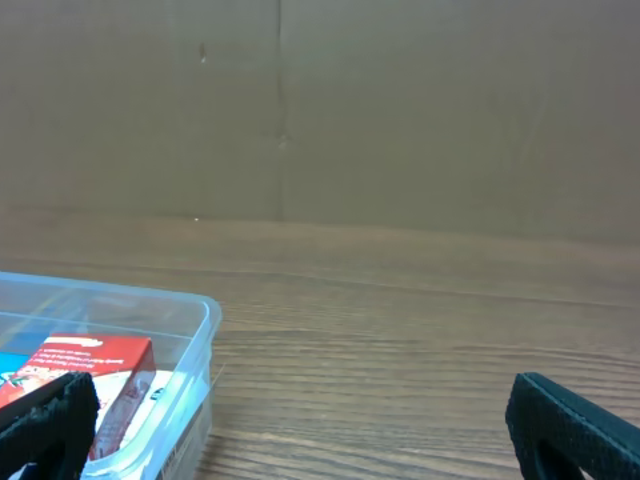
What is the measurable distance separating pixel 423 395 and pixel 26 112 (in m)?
0.645

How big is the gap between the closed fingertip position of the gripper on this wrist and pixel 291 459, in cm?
22.4

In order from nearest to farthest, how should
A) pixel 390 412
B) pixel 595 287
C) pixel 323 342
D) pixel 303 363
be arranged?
pixel 390 412
pixel 303 363
pixel 323 342
pixel 595 287

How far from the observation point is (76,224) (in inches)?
24.11

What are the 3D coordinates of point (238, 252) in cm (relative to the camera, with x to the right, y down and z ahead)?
(-10.6, 1.6, 55.0)

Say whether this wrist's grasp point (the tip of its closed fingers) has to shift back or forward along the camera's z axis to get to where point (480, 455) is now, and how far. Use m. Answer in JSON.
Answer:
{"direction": "forward", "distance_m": 0.204}

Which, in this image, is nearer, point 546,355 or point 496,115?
point 546,355

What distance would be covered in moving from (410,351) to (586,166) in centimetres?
37.3

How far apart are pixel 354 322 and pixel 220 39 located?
386 millimetres

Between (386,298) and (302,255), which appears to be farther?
(302,255)

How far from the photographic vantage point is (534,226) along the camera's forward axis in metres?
0.614

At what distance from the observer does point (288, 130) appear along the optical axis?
58.2 cm

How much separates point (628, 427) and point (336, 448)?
258mm

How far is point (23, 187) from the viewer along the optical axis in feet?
2.139

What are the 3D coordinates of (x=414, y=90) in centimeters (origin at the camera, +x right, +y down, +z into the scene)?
(11.7, -18.8, 54.7)

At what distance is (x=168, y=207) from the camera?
648mm

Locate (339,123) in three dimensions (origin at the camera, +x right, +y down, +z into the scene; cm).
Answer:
(2.5, -15.4, 57.2)

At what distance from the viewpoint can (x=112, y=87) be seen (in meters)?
0.573

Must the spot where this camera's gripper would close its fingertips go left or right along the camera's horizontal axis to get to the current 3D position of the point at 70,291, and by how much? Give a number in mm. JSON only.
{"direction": "left", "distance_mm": 166}

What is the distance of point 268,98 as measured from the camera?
56.4 cm

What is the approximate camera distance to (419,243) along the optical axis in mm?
590

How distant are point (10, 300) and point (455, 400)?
0.341 metres

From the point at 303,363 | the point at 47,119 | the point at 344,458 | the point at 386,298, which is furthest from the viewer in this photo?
the point at 47,119

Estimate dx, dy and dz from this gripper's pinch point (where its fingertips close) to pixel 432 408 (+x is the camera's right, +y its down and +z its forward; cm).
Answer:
(9.1, 9.4, 23.9)

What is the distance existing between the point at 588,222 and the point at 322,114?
1.281ft

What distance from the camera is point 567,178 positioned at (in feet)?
1.904

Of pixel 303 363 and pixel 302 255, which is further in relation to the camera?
pixel 302 255
